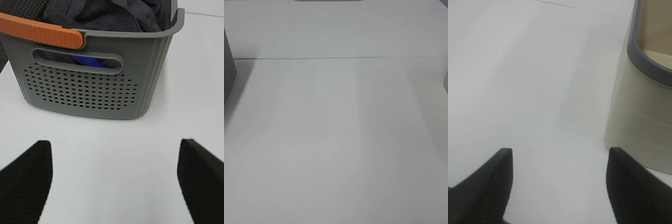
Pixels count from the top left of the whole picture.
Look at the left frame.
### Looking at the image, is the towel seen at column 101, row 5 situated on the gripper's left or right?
left

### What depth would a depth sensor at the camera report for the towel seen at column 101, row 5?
47 centimeters

